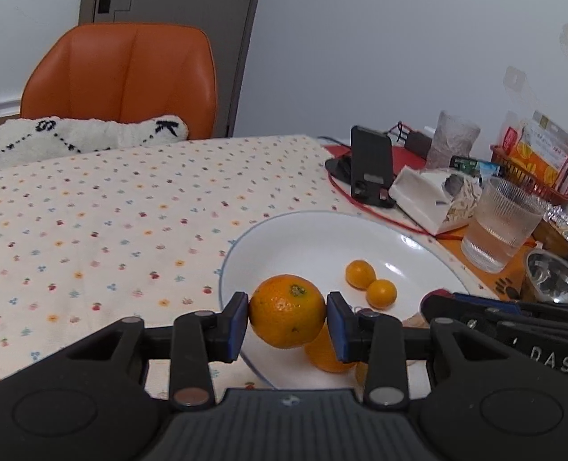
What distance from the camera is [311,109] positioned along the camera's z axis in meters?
1.267

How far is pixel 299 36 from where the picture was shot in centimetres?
122.9

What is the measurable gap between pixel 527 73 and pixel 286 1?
3.624ft

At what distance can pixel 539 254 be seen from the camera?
0.323 metres

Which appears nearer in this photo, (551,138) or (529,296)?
(529,296)

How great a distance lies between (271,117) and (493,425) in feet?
5.147

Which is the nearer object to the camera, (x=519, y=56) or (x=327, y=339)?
(x=327, y=339)

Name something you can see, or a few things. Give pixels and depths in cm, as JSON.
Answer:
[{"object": "orange", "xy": [286, 311], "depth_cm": 14.1}, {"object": "phone stand", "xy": [371, 168], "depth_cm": 42.9}, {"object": "counter", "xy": [69, 235], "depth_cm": 26.1}, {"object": "tissue box", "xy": [431, 199], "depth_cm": 37.1}, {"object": "plate", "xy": [293, 235], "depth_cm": 28.4}]

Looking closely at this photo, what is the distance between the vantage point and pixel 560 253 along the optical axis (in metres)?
0.413

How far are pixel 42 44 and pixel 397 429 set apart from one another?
1678mm

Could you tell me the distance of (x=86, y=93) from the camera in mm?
609

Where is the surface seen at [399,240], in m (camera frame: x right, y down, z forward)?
(0.108, 0.010, 0.300)

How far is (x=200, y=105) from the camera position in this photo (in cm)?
60.9

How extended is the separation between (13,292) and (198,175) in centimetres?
25.7

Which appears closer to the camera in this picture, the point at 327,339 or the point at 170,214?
the point at 327,339

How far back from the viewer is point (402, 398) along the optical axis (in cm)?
6.0

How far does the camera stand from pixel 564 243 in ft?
1.319

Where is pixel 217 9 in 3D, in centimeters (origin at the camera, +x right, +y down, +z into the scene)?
(-33.5, -108.9, 135.5)
